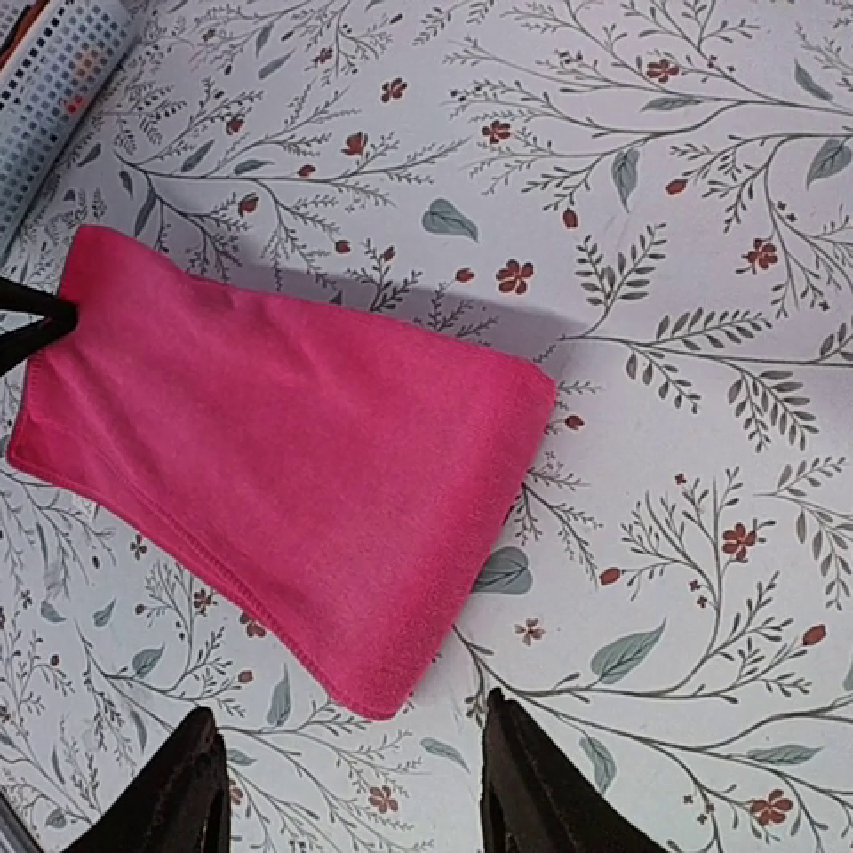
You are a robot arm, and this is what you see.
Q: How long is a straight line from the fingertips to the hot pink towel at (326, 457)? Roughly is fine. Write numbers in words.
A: one hundred seventy-one millimetres
